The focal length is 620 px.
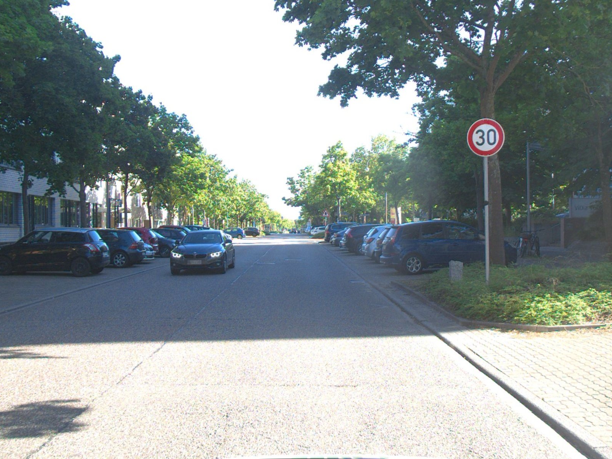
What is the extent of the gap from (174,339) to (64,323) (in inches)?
103

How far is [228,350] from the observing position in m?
7.79

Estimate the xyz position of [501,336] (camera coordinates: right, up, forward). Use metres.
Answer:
(2.65, -1.39, 8.40)

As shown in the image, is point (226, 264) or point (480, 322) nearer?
point (480, 322)

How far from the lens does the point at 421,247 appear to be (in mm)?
19011

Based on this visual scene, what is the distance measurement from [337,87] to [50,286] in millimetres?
9267

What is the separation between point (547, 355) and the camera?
7.03 metres

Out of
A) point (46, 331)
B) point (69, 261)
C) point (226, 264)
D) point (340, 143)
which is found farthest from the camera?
point (340, 143)

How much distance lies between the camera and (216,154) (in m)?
78.8

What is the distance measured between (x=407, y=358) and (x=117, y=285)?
11.3m

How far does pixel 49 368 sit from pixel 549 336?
621 centimetres

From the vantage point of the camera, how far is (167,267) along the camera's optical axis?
80.9 feet

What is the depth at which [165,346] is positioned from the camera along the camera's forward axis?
7.98 m

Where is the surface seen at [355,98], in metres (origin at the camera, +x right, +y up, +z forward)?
(1.39, 3.51, 17.31)

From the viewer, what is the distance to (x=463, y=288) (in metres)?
11.0

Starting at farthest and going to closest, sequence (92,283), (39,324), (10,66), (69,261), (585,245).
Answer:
1. (585,245)
2. (69,261)
3. (92,283)
4. (10,66)
5. (39,324)

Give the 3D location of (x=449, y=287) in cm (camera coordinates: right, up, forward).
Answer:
(267, -102, 1147)

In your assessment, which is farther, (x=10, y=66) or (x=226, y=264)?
(x=226, y=264)

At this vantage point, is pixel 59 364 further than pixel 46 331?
No

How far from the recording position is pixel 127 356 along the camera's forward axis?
287 inches

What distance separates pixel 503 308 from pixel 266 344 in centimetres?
375

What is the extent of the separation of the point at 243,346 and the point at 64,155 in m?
18.3

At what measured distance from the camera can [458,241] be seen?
19.1 m
